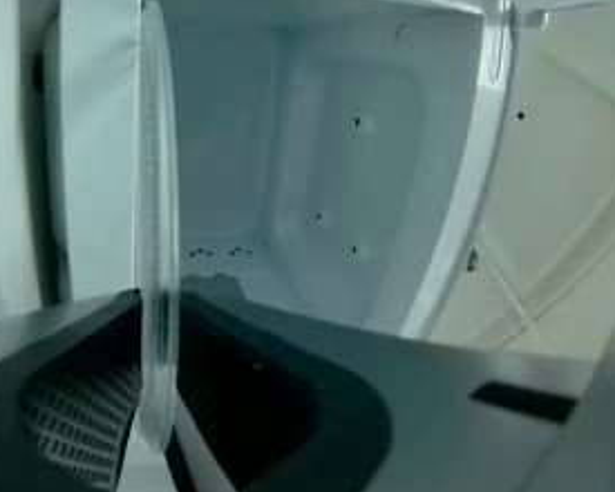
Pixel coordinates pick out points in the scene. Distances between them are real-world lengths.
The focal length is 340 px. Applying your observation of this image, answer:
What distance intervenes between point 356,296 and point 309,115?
0.616ft

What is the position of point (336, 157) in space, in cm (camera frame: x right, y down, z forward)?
(3.1, -8.4, 33.9)

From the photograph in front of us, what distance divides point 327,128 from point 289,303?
0.600 ft

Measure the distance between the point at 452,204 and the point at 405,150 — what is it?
5.2 cm

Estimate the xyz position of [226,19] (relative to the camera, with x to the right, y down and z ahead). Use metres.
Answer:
(-0.066, -0.223, 0.282)

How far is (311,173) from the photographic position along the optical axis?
38.1 centimetres

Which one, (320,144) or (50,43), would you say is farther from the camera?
(320,144)

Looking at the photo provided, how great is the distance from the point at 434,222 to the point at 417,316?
0.223ft

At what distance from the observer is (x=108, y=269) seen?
127 millimetres

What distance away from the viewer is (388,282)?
0.26m

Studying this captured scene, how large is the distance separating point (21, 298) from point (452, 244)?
9.37 inches

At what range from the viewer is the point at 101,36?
3.18 inches

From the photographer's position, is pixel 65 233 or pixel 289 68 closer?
pixel 65 233

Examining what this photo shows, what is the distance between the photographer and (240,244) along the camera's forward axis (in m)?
0.45

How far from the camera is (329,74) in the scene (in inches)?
12.16

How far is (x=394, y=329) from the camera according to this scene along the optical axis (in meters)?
0.26

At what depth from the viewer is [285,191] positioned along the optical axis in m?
0.42

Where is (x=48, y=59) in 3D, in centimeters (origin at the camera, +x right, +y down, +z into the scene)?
(-9.3, -6.5, 8.5)

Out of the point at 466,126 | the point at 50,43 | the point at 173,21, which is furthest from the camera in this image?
the point at 173,21

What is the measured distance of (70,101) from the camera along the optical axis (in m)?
0.09

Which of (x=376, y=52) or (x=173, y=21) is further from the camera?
(x=173, y=21)

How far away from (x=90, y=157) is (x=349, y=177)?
0.26 metres

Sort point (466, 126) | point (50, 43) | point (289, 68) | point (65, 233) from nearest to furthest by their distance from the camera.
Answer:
point (50, 43)
point (65, 233)
point (466, 126)
point (289, 68)
